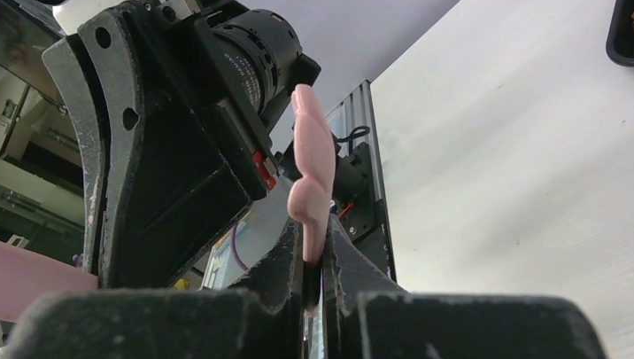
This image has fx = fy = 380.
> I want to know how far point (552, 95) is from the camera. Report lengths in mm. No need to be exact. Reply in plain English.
The depth is 408 millimetres.
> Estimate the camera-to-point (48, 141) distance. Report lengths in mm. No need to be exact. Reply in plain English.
It's roughly 4688 millimetres from the lens.
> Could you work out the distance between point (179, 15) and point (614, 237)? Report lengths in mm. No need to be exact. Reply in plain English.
Roughly 333 millimetres.
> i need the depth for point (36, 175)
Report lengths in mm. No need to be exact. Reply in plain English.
About 4633 millimetres from the camera.
